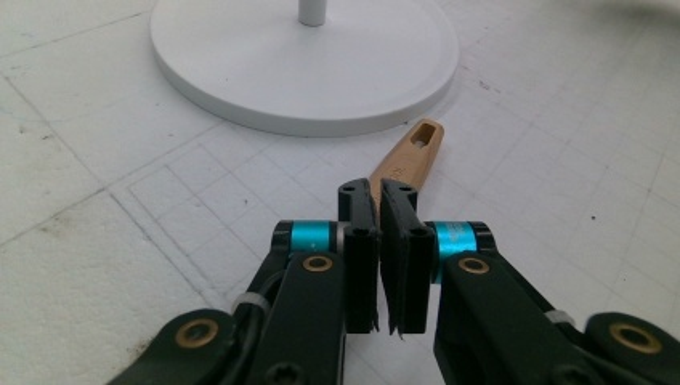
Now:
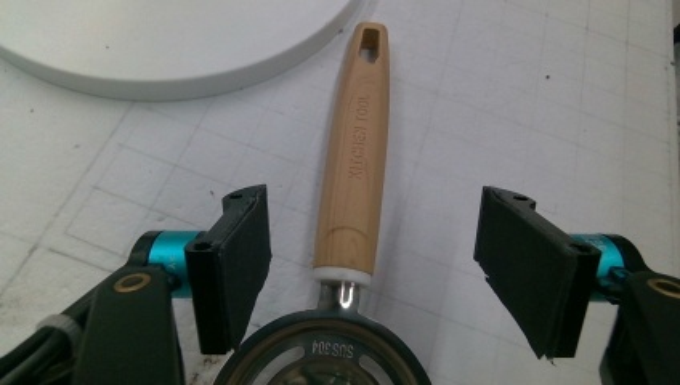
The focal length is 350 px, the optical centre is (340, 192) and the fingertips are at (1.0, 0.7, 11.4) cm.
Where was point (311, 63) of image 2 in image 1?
[371, 137]
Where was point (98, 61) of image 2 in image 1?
[215, 86]
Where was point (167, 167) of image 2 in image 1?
[223, 171]
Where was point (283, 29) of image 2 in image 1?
[357, 104]
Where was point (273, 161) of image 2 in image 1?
[306, 196]
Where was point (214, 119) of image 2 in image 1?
[275, 151]
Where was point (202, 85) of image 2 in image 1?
[278, 123]
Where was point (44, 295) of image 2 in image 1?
[86, 225]
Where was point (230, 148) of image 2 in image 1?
[277, 175]
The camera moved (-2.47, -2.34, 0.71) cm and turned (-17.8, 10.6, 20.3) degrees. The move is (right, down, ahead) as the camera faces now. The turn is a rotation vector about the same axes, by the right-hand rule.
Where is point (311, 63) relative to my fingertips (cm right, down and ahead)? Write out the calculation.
Match in image 1: (371, 137)
Lens distortion: small
With the camera's turn undone = (371, 137) rotated by (17.8, -10.6, -20.3) degrees = (262, 21)
Disparity in x = 262 − 311 = -49 px
Pixels from centre = 262 − 340 = -78 px
Depth = (focal length × move right − pixels from centre × move ahead) / disparity = (350 × (-2.47) − (-78) × 0.71) / (-49) = (-864.5 − (-55.38)) / (-49) = -809.12 / (-49) = 16.5 cm
Right of the camera = (x − centre x) × depth / focal length = (311 − 340) × 16.5 / 350 = -1.4 cm
Down from the camera = (y − centre y) × depth / focal length = (63 − 192) × 16.5 / 350 = -6.1 cm
From the fingertips = (right, down, depth) − fingertips = (-1.4, -6.1, 16.5) − (1.0, 0.7, 11.4) = (-2.4, -6.8, 5.1) cm
Would closing now pinch that exact spot? no
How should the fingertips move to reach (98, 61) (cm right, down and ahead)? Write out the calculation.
Match in image 1: (215, 86)
Lens distortion: small
With the camera's turn undone = (215, 86) rotated by (17.8, -10.6, -20.3) degrees = (51, 13)
Disparity in y = 13 − 61 = -48 px
Pixels from centre = 13 − 192 = -179 px
Depth = (focal length × move down − pixels from centre × move ahead) / disparity = (350 × (-2.34) − (-179) × 0.71) / (-48) = (-819 − (-127.09)) / (-48) = -691.91 / (-48) = 14.4 cm
Right of the camera ≈ -10.1 cm
Down from the camera ≈ -5.5 cm
From the fingertips = (right, down, depth) − fingertips = (-10.1, -5.5, 14.4) − (1.0, 0.7, 11.4) = (-11.1, -6.2, 3.0) cm
Would closing now pinch that exact spot? no
